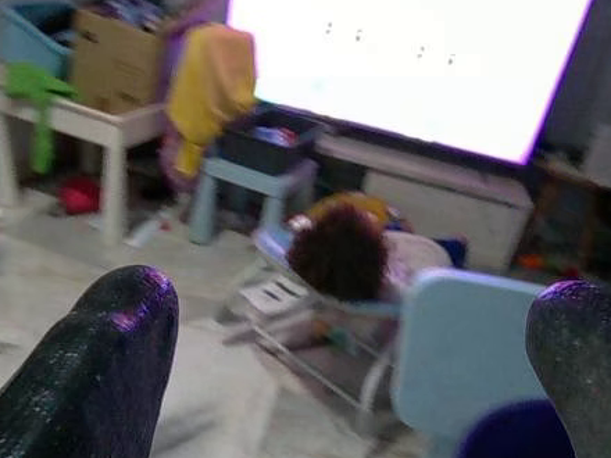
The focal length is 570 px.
**Would you say point (377, 289) or point (224, 88) is farther from the camera?
(a) point (377, 289) (b) point (224, 88)**
(b) point (224, 88)

**I want the depth gap: how far behind point (421, 422) is point (288, 339)?
(a) 73.0 cm (b) 151.1 cm**
(a) 73.0 cm

**Point (354, 446) is how far from the camera?
(a) 105.0 cm (b) 28.6 cm (c) 54.8 cm (d) 15.0 cm**
(a) 105.0 cm

**Distance of point (115, 276) from the lens?
(a) 3.0 cm (b) 9.4 cm (c) 5.3 cm**
(b) 9.4 cm

**distance from camera to point (95, 417)?
(a) 14.4 cm (b) 6.5 cm (c) 4.4 cm (d) 9.6 cm**
(b) 6.5 cm

